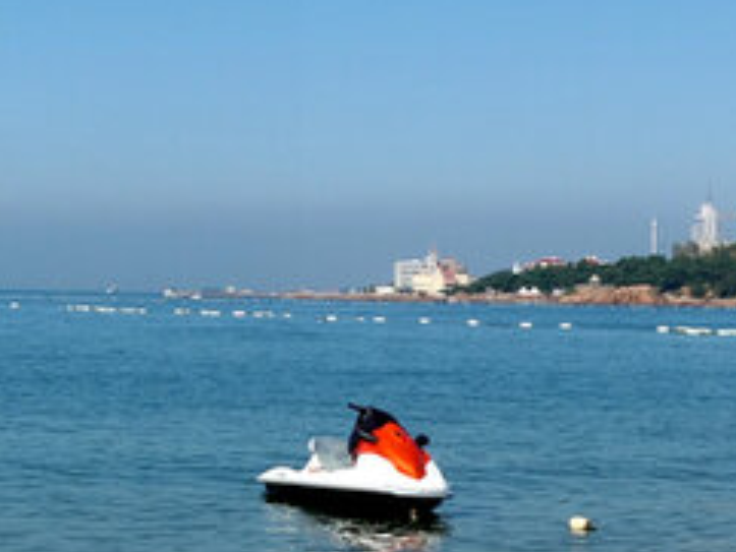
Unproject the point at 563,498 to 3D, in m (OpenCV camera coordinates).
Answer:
(2.66, 3.04, 28.09)

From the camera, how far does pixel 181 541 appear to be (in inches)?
925

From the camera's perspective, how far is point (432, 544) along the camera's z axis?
76.0 feet

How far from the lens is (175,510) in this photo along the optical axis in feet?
88.2

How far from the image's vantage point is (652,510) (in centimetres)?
2621

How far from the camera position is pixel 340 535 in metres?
23.9

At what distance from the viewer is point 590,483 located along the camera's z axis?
99.0 ft

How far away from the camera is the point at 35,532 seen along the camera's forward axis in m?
24.4

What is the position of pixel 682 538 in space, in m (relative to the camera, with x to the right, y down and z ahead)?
(3.55, 2.97, 23.17)

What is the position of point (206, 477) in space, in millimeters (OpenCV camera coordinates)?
(-2356, 3020, 31531)

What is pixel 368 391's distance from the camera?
60.7m

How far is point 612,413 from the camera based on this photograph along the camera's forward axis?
4695cm
